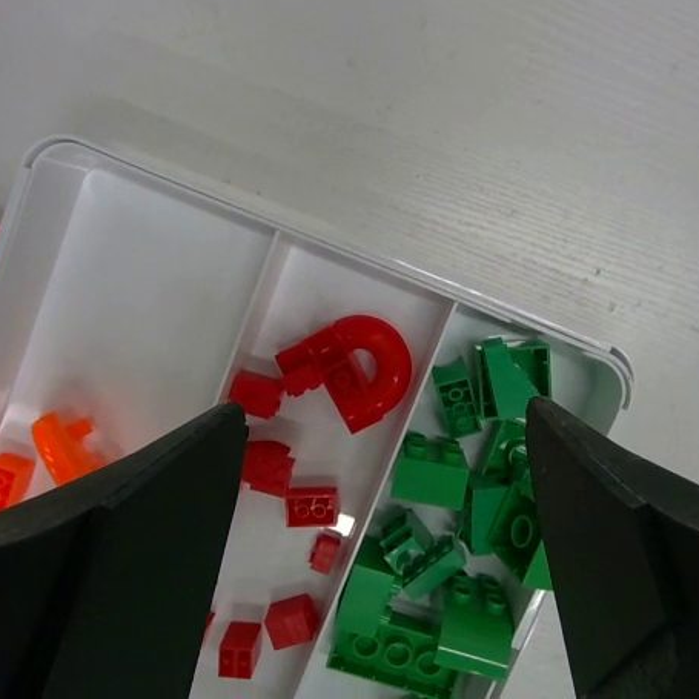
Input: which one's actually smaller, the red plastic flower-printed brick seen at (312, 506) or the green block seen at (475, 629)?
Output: The red plastic flower-printed brick.
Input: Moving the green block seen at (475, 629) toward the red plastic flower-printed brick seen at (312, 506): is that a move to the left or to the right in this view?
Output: Left.
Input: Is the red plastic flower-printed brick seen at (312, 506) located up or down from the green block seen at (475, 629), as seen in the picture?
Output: Up.
